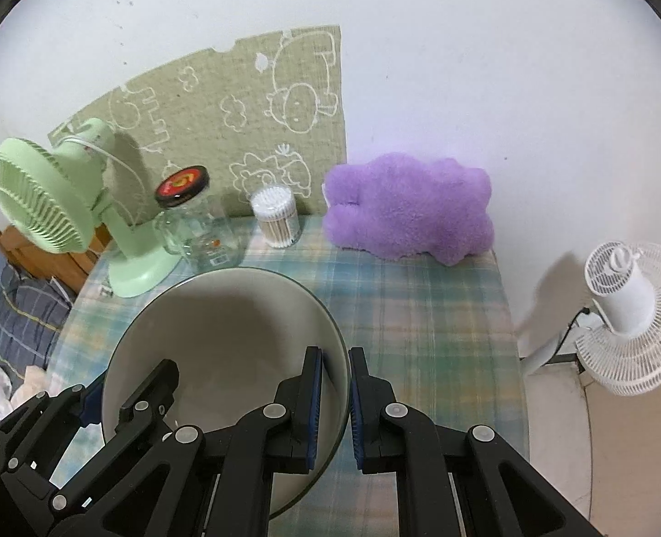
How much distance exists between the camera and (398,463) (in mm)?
63

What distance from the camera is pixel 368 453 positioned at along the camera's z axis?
0.211 feet

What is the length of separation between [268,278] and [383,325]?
0.652 ft

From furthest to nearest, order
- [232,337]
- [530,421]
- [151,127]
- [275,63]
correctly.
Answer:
1. [530,421]
2. [151,127]
3. [275,63]
4. [232,337]

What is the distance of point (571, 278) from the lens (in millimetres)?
469

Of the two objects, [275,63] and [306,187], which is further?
[306,187]

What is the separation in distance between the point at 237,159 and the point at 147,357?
0.329 meters

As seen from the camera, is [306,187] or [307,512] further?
[306,187]

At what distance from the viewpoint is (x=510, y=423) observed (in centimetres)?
21.1

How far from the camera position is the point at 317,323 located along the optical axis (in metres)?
0.122

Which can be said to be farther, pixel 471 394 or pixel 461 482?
pixel 471 394

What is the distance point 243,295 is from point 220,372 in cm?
5.5

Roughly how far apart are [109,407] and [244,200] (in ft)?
1.269

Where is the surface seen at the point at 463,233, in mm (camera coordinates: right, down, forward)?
(162, -44, 315)

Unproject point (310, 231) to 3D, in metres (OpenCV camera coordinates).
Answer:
(-0.029, -0.055, 0.410)

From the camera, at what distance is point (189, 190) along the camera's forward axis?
0.274 metres

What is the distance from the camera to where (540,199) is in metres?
0.354

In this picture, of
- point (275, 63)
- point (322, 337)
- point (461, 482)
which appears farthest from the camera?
point (275, 63)

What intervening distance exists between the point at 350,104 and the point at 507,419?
1.306 feet

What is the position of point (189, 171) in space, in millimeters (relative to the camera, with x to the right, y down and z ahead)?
(-172, -121, 300)

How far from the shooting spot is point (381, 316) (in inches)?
12.23

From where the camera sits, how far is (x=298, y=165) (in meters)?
0.382

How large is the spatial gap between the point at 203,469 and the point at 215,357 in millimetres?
102
